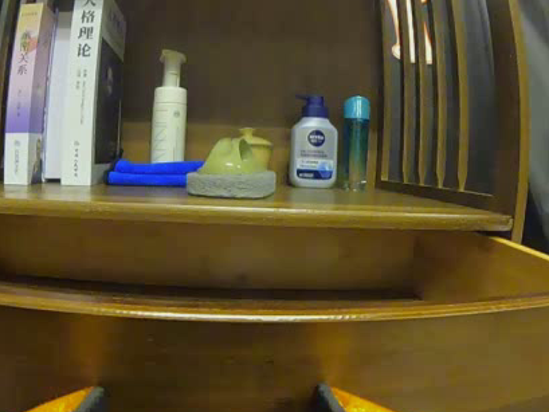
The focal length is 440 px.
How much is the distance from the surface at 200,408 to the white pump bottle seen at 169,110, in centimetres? approx 45.8 cm
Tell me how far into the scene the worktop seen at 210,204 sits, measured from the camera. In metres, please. 0.317 m or so.
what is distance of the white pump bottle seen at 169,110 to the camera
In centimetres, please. I'd estimate 52.6 cm.
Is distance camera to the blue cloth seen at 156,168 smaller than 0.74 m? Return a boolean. True
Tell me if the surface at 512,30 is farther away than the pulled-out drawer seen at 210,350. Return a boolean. True
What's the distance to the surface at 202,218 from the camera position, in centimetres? Roughly 30.7 cm.
